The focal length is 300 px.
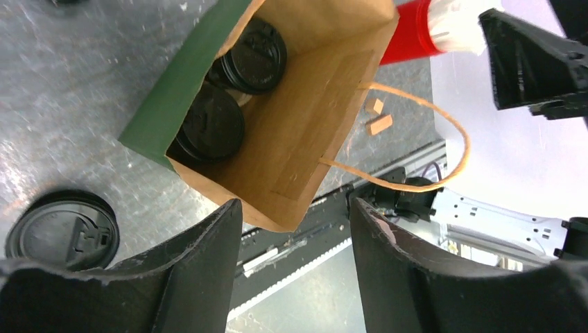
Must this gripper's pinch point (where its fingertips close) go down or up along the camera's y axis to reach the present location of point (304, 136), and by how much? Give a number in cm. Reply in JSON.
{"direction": "up", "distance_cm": 4.7}

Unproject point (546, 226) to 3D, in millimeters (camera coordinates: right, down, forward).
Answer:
(392, 93, 470)

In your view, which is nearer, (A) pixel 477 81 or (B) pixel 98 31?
(B) pixel 98 31

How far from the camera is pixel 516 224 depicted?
0.488m

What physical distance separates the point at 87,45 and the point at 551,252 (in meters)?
0.704

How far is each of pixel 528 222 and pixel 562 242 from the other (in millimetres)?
49

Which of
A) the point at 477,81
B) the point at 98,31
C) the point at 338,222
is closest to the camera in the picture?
the point at 98,31

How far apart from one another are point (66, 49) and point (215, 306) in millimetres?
386

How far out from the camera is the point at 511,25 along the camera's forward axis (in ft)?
0.731

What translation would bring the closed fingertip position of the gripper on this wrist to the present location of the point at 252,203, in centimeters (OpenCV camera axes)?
(-4.2, 1.5, 13.0)

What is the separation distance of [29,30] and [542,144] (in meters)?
0.924

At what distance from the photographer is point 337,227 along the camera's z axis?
24.76 inches

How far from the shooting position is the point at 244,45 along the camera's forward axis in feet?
1.116

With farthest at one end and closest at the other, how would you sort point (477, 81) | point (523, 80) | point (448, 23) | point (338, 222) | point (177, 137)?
point (477, 81) > point (338, 222) > point (448, 23) > point (177, 137) > point (523, 80)

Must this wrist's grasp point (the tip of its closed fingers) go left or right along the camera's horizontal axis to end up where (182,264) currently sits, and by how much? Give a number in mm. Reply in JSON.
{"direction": "left", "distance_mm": 27}

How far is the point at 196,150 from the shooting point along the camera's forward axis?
1.066 ft

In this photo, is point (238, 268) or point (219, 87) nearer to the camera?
point (219, 87)

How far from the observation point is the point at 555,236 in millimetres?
459

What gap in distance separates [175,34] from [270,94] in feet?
0.529

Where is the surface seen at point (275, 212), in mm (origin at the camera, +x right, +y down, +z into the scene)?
(-19, 37, 248)

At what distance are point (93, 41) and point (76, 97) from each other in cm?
6.9

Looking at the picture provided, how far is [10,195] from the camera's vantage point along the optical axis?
327 mm

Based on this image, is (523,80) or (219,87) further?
(219,87)

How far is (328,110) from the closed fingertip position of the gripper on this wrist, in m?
0.140

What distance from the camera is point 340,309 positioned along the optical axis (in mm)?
668

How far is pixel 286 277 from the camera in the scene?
56.5 centimetres

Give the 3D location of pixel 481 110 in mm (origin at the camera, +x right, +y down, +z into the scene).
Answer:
(464, -144, 755)
